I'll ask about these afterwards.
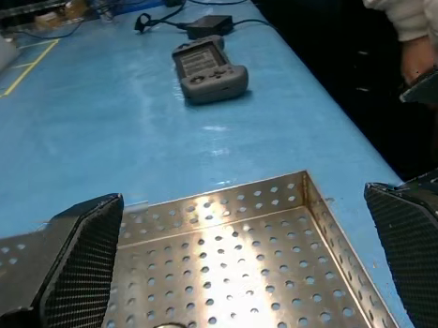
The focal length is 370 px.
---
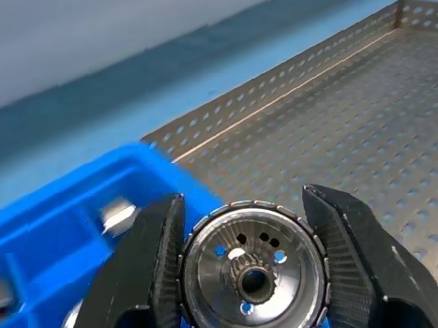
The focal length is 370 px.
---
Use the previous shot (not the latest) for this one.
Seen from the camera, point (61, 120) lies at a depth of 528 mm.
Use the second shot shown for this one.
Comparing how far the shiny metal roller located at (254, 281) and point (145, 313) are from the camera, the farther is the shiny metal roller located at (254, 281).
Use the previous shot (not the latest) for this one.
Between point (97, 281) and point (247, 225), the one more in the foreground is point (97, 281).
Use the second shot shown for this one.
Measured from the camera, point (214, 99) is 385 mm away.
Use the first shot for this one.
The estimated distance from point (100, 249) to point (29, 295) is 27 mm.
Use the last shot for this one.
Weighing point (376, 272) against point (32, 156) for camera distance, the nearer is point (376, 272).
